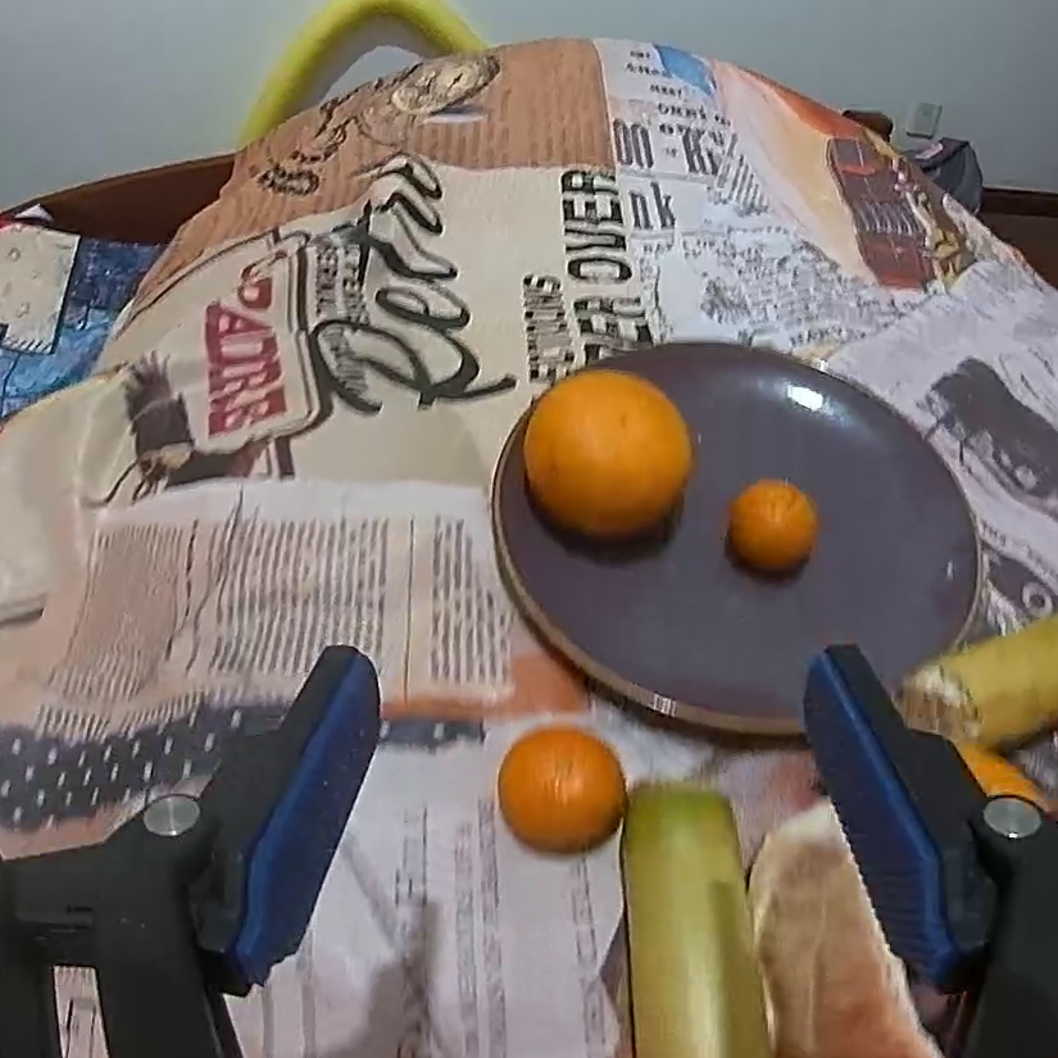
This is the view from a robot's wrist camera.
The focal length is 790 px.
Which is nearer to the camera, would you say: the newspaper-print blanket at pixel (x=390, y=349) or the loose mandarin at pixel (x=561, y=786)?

The loose mandarin is closer to the camera.

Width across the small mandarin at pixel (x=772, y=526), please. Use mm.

Roughly 35 millimeters.

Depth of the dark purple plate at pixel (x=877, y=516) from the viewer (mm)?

Maybe 315 millimeters.

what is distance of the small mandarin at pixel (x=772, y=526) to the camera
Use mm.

Depth: 284 millimeters.

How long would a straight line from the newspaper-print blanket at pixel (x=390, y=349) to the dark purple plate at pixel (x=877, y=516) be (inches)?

Somewhere around 9.8 inches.

